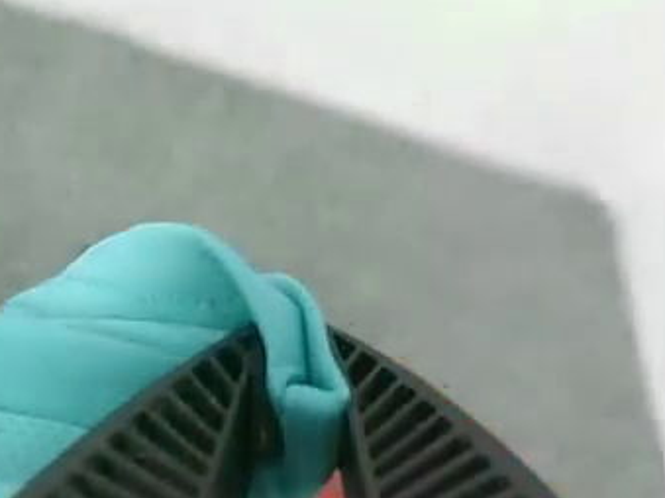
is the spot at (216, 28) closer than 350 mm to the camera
No
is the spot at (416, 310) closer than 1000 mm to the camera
Yes
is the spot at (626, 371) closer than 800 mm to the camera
Yes
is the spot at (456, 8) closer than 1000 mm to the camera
Yes
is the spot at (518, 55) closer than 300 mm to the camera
No
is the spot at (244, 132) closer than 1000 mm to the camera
Yes
